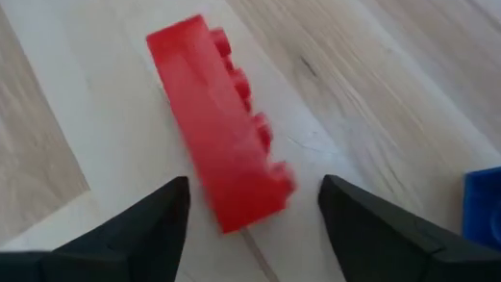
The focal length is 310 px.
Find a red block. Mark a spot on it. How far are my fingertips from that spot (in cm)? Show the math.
Where the fingertips would meet: pixel (258, 190), depth ≈ 10.9 cm
Red block: pixel (248, 184), depth ≈ 8.4 cm
Ahead = object depth - fingertip depth = 8.4 - 10.9 = -2.5 cm
Right of the fingertips ≈ -0.5 cm
Down from the fingertips ≈ -0.6 cm
Straight-line distance = √(ahead² + right² + down²) = √((-2.5)² + (-0.5)² + (-0.6)²) = 2.6 cm
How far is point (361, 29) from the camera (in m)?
0.116
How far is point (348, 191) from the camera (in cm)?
9.0
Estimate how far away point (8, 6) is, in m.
0.137
